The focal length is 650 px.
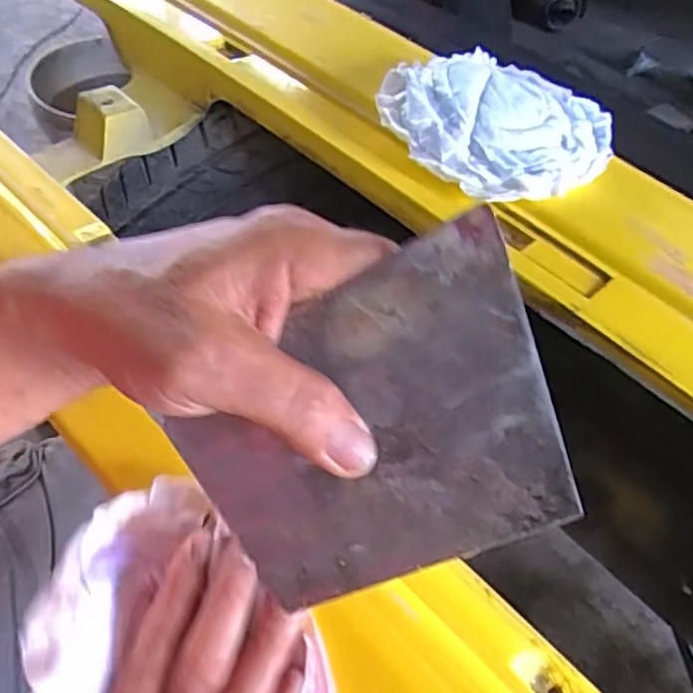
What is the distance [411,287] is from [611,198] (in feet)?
1.236

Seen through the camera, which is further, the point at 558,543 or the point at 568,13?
the point at 568,13

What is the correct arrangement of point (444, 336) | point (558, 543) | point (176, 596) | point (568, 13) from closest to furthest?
1. point (444, 336)
2. point (176, 596)
3. point (558, 543)
4. point (568, 13)

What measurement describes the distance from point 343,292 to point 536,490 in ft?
0.285

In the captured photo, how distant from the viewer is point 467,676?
0.936 feet

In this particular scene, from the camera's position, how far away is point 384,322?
8.16 inches

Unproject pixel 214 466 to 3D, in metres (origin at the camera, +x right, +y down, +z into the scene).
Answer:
(-0.048, 0.044, 0.237)

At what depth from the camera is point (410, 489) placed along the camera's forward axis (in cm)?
21.4

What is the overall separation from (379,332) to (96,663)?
0.668 ft

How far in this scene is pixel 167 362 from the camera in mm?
193

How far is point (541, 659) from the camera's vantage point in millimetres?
306

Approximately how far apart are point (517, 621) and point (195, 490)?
171 mm

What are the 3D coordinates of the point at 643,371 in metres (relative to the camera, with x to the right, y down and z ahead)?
(0.195, 0.017, 0.425)

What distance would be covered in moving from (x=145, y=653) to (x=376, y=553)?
5.20 inches

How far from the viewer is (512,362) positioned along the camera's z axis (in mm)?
196

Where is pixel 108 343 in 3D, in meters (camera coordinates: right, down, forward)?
(-0.080, -0.001, 0.215)

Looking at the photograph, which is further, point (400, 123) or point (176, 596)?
point (400, 123)

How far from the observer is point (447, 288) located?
20.0 cm

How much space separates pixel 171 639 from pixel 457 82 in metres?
0.467

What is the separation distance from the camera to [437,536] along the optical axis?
21.2 cm

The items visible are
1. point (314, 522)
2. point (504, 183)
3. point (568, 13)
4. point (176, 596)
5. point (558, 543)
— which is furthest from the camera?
point (568, 13)

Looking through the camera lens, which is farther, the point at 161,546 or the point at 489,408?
the point at 161,546

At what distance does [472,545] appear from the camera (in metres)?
0.208
